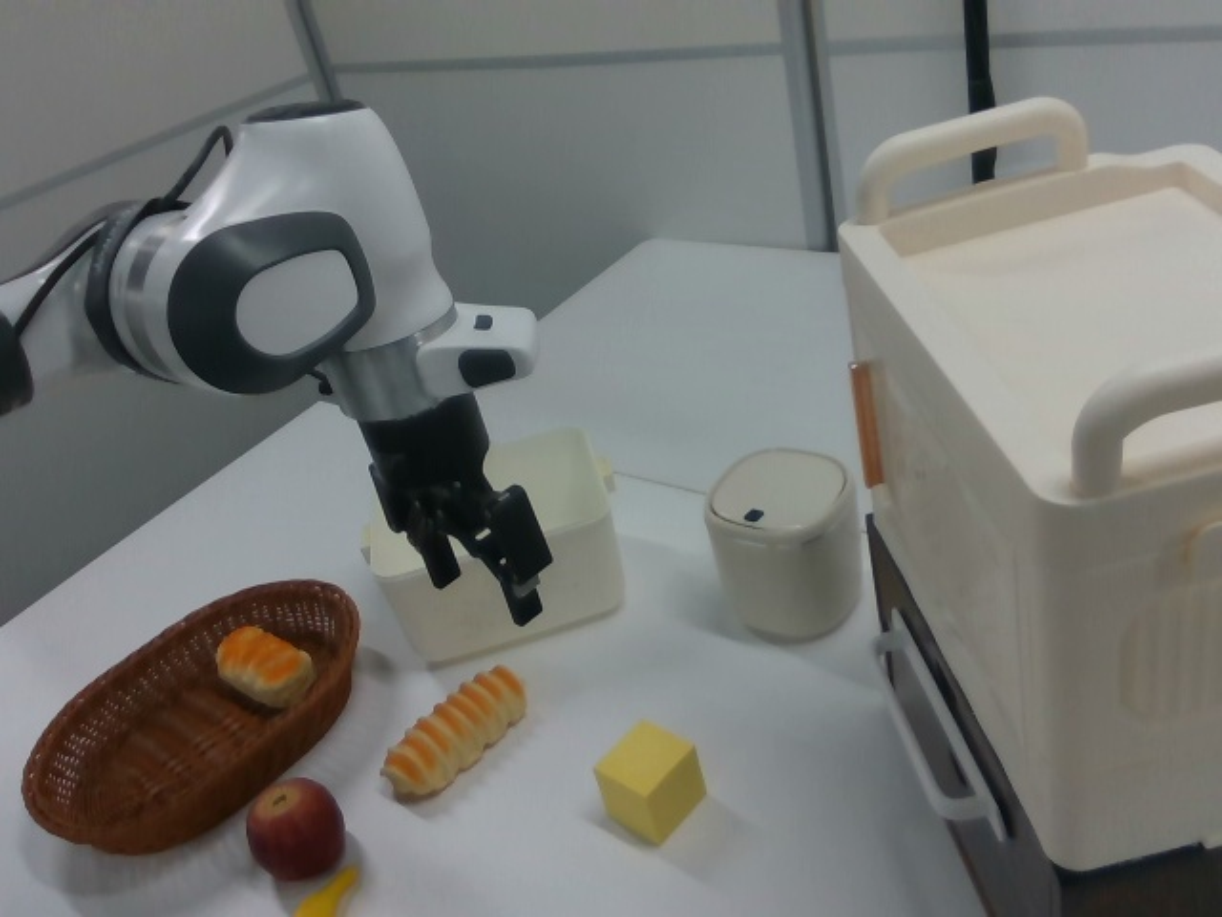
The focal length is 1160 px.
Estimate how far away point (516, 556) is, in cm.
72.5
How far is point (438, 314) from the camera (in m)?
0.689
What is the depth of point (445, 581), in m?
0.839
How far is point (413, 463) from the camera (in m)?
0.716
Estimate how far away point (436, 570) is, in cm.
83.1
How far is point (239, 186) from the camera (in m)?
0.607
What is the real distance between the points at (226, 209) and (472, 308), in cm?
17.1
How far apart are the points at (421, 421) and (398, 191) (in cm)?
13.9
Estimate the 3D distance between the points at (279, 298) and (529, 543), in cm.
23.3
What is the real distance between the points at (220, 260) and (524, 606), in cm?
30.1
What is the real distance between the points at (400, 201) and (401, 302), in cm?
5.7
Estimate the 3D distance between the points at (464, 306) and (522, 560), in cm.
16.3
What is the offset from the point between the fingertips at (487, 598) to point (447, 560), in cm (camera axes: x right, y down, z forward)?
-3.2, -2.5, 2.5
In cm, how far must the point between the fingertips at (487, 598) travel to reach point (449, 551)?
5.0
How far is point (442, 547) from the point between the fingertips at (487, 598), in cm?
5.3
